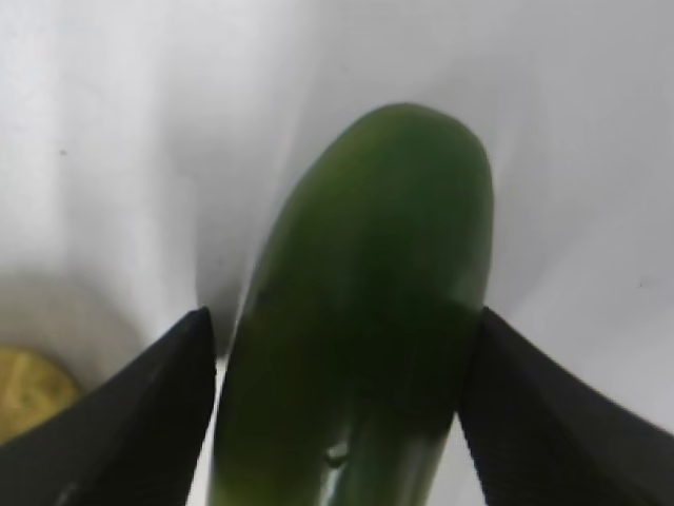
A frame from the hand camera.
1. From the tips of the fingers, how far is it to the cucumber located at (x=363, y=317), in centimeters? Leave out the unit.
2.8
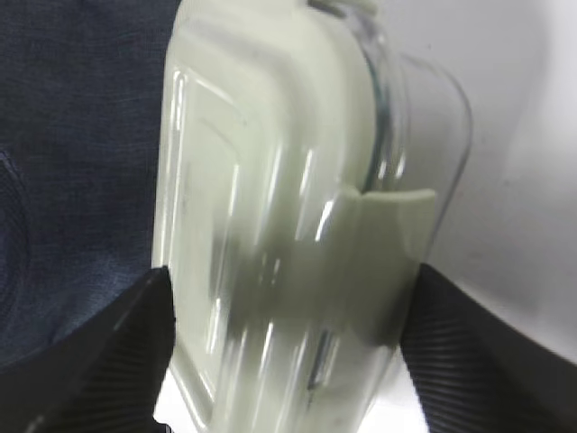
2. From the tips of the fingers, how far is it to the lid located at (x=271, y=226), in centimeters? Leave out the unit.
2.5
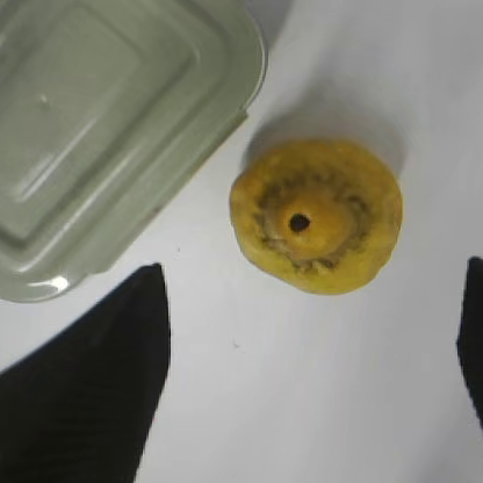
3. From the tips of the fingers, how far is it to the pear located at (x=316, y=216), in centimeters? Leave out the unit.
7.1
